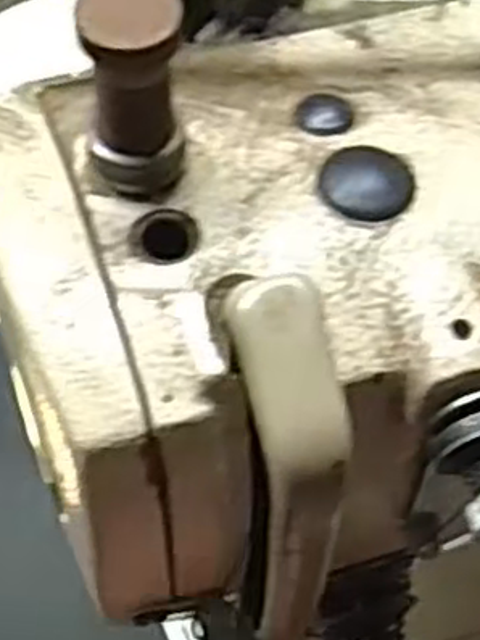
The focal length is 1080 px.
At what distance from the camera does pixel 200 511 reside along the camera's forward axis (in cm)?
21.6

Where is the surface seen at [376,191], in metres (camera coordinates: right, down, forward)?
(0.023, -0.021, 0.186)

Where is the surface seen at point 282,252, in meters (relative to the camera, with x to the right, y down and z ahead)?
(0.007, -0.011, 0.179)

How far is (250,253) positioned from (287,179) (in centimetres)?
1.7

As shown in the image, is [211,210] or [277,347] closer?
[277,347]

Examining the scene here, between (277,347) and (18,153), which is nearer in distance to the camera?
(277,347)

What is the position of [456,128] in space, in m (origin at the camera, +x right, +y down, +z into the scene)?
(0.038, -0.033, 0.196)

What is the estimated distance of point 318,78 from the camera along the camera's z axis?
20.6cm

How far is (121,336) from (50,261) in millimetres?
17

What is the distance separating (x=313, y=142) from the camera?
0.636 feet

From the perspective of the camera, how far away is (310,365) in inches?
5.74

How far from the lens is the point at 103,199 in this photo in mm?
184

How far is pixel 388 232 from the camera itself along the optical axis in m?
0.183

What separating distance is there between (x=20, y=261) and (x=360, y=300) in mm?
55

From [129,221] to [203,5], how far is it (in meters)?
0.059

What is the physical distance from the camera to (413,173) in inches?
7.45

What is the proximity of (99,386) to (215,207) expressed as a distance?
3.7cm

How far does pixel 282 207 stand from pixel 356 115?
1.05 inches

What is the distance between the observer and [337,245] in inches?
7.11

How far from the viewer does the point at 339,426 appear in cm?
14.6
